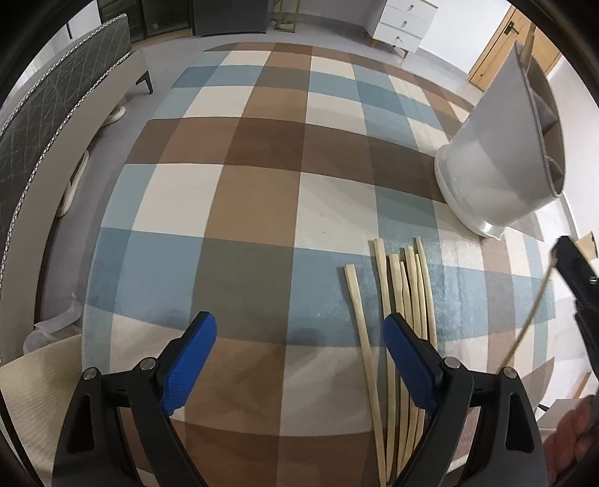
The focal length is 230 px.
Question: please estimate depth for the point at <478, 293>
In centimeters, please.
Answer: 16.1cm

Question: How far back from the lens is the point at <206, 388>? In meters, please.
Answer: 0.116m

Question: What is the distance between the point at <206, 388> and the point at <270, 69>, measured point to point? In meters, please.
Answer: 0.334m

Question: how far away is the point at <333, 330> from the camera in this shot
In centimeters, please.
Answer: 13.8cm

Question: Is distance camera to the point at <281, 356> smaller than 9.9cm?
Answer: No

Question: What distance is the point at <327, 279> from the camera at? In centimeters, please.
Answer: 14.7cm

